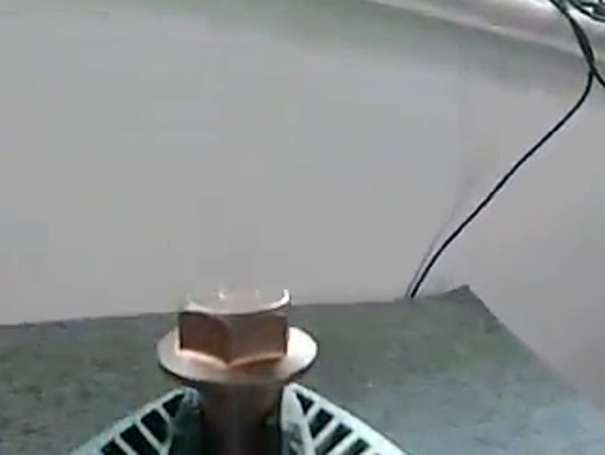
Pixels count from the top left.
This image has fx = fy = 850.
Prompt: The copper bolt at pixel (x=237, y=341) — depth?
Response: 12.0 cm

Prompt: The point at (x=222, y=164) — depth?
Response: 54.9 cm

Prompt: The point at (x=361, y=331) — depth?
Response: 69.0 cm

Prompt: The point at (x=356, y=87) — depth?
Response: 58.8 cm

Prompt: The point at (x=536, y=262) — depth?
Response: 83.4 cm

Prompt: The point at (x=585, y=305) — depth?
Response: 93.4 cm

